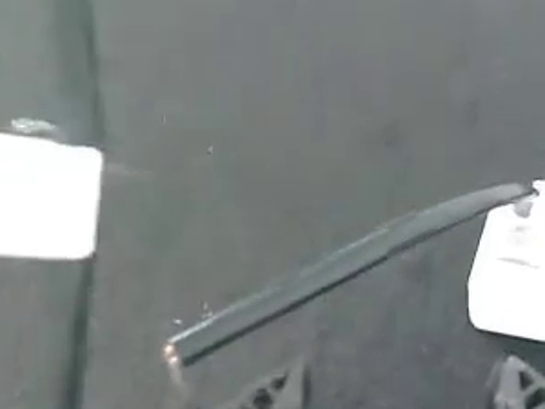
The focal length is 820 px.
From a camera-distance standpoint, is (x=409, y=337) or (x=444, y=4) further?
(x=444, y=4)

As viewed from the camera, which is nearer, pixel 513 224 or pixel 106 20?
pixel 513 224

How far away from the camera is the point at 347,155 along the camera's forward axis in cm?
30.5

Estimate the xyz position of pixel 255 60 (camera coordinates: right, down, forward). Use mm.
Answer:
(-7, -60, 355)

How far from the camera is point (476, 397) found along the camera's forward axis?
230 millimetres

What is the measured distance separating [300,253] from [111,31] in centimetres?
16.9

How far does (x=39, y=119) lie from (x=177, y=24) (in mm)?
74

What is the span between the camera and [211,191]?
306mm

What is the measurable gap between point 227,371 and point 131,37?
0.614 feet

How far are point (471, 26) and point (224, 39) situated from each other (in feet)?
0.353

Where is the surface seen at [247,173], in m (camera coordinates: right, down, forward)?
(-0.009, -0.011, 0.309)

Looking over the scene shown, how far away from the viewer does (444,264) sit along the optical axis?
0.264 meters

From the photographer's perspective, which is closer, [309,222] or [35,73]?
[309,222]

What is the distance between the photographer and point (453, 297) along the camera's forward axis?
25.5 cm

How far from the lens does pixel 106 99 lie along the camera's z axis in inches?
14.07

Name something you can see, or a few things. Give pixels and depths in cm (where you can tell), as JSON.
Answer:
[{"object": "black cable", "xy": [353, 264]}, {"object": "black table", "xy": [262, 60], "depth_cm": 35.4}]

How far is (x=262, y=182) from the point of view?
304 millimetres

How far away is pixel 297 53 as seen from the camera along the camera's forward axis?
353 millimetres
